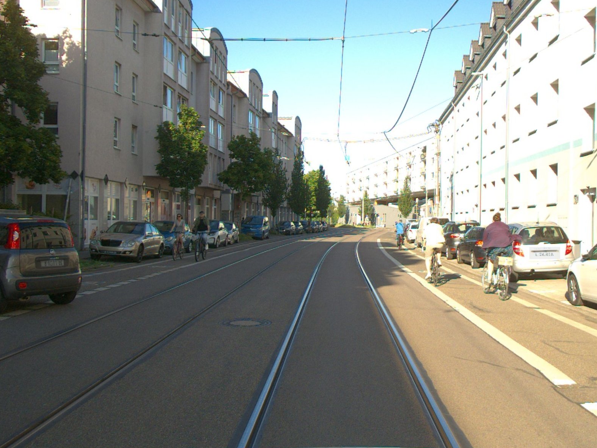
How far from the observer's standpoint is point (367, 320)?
958 cm

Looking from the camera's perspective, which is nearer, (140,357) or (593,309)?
(140,357)

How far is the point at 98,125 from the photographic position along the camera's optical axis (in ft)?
96.0

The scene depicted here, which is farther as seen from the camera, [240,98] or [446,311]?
[240,98]

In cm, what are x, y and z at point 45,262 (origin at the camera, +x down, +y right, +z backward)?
(57, -396, -981)

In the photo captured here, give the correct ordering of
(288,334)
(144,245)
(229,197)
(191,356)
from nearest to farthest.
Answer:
(191,356) < (288,334) < (144,245) < (229,197)

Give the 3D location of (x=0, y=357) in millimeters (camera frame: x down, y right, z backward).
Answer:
(1397, -3274, -6909)

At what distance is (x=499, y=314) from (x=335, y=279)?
20.2ft

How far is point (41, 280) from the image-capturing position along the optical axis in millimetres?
9692

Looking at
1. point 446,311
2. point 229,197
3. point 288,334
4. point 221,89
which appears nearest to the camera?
point 288,334

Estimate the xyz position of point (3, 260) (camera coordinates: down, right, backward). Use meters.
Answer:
(0.53, -4.51, -9.64)

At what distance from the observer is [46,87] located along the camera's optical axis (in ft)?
90.5

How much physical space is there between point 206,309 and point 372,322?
3.01 metres

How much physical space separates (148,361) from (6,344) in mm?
2140

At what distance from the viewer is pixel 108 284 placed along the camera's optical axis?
47.6 ft

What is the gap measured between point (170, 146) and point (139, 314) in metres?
25.0

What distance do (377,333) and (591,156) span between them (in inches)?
598

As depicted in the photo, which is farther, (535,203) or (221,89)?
(221,89)

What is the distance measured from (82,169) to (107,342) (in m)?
21.4

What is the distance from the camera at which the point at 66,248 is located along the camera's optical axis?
33.6 feet

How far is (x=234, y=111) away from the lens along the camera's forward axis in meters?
58.3

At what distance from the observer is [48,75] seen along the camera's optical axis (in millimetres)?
27567

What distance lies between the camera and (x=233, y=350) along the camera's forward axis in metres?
7.23
